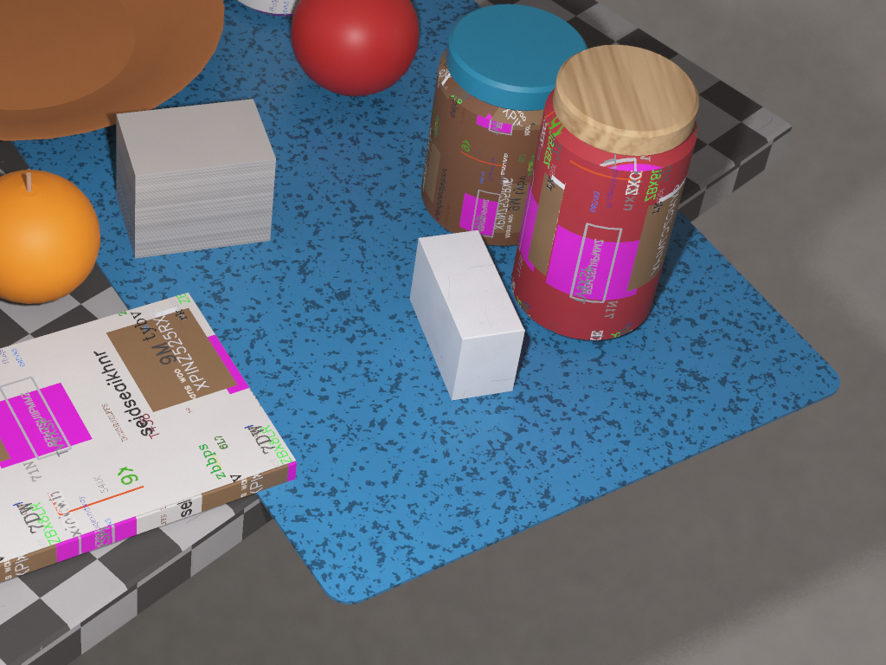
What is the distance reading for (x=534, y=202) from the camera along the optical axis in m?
0.967

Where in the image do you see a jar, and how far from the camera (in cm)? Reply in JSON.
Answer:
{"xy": [491, 117], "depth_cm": 98.2}

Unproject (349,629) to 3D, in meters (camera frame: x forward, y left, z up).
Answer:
(1.808, 0.086, -0.271)

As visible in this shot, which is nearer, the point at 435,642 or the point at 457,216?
the point at 457,216

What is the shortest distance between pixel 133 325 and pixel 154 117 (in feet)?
0.372

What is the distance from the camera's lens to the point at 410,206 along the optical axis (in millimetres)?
1063

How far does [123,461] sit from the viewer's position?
0.901 m

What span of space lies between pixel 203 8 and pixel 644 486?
0.967 m

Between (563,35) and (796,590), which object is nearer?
(563,35)

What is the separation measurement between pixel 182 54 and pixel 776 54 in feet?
4.987

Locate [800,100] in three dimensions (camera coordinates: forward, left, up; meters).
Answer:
(2.439, -0.441, 0.286)

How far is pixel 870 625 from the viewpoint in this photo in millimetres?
1881

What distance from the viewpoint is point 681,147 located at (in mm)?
930

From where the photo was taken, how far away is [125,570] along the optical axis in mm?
876

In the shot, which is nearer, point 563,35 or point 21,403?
point 21,403

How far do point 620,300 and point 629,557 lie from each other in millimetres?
956

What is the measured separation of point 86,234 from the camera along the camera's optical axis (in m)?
0.958

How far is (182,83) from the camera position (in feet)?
3.522
